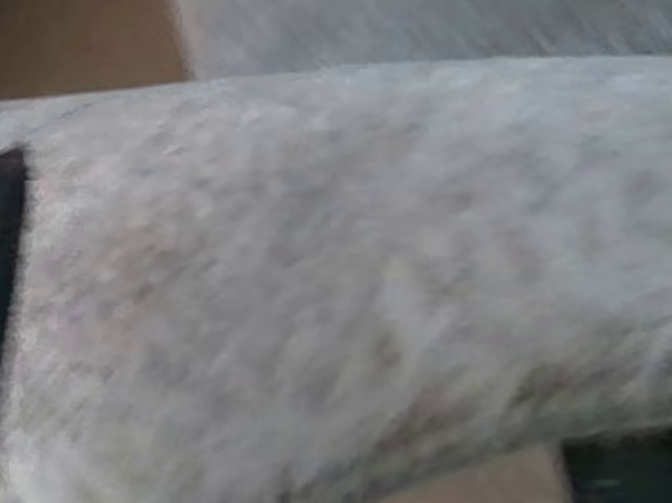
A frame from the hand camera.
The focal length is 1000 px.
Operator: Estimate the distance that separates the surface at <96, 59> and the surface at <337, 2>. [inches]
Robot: 7 inches
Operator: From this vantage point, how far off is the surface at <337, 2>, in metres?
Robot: 0.34 metres
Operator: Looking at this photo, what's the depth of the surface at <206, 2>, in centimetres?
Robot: 40 centimetres
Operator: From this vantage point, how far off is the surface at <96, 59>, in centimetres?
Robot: 48 centimetres
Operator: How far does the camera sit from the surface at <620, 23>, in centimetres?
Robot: 26 centimetres
